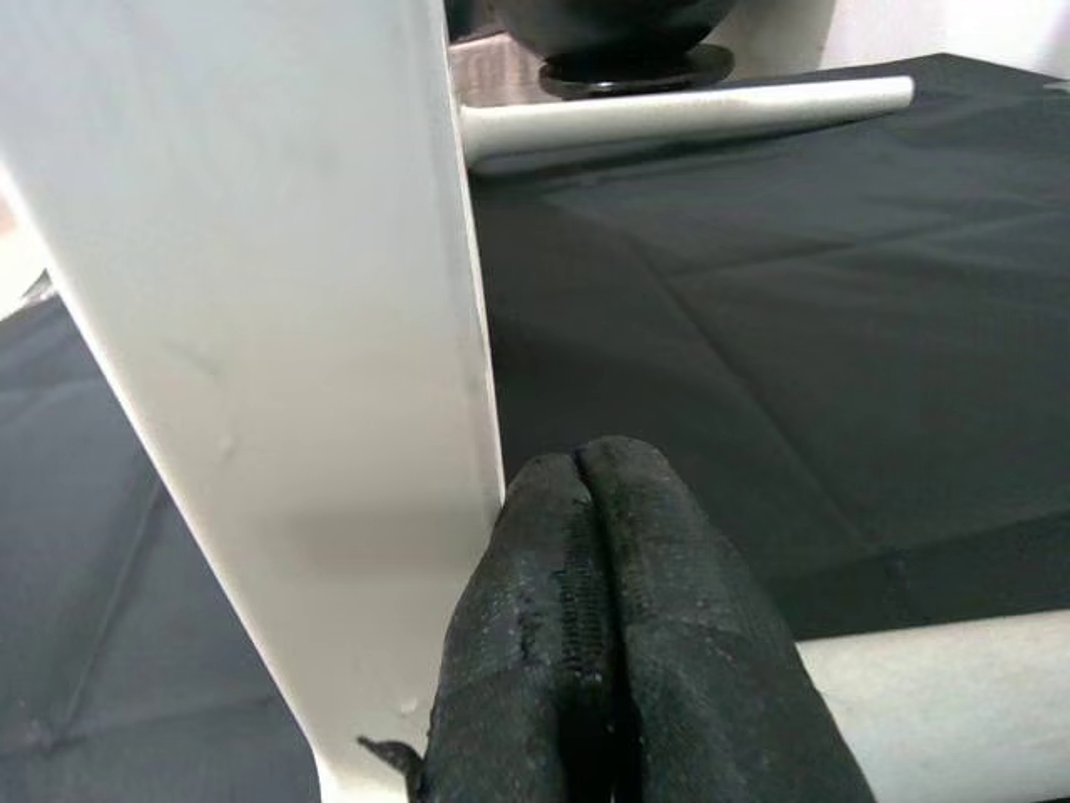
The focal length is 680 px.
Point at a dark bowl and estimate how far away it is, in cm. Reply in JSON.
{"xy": [565, 32], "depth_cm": 93.6}
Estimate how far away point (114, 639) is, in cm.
20.8
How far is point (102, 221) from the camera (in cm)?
6.4
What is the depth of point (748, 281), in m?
0.37
